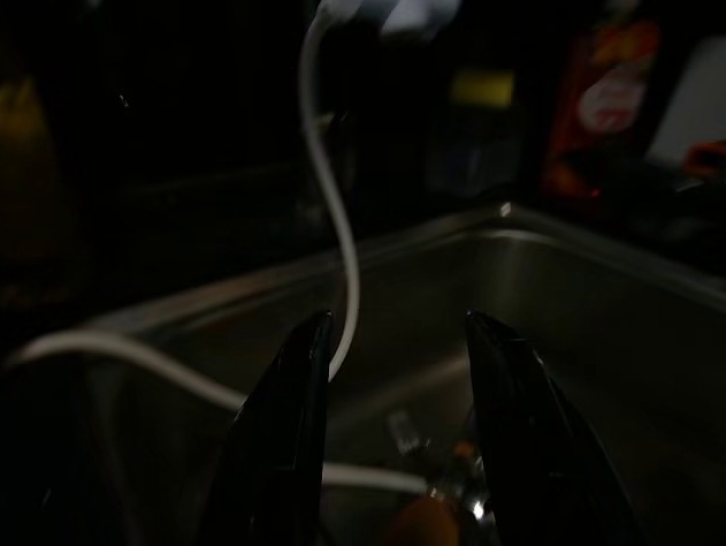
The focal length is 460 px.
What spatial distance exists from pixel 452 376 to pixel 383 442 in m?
0.143

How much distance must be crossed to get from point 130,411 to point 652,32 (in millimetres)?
653

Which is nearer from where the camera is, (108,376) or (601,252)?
(108,376)

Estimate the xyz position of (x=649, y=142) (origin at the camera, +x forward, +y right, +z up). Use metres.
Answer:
(0.697, 0.439, 0.200)

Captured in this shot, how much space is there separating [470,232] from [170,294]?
357 mm

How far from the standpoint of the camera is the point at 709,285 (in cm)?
45.3

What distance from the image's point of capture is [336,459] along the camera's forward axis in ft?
1.637

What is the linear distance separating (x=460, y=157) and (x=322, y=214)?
0.214 m

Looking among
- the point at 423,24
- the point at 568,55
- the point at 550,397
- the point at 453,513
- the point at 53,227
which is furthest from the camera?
the point at 568,55

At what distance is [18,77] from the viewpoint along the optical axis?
1.056ft

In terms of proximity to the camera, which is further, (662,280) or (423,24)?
(662,280)

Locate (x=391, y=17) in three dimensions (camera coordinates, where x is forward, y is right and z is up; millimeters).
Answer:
(281, 18, 157)

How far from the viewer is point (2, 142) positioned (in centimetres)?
32.3

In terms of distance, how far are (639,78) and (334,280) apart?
432 mm

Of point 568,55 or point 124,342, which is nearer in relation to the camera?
point 124,342

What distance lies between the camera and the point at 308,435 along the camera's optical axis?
75 millimetres

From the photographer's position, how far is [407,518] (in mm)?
430

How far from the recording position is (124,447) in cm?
32.0

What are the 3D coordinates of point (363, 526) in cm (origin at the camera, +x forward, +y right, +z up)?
(44.3, 0.0, -24.6)

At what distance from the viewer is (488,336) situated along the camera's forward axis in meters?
0.096

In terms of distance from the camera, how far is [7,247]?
1.143 ft

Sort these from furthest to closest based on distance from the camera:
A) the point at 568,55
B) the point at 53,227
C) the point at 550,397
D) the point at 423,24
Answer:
the point at 568,55 → the point at 53,227 → the point at 423,24 → the point at 550,397

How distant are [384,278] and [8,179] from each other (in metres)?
0.348
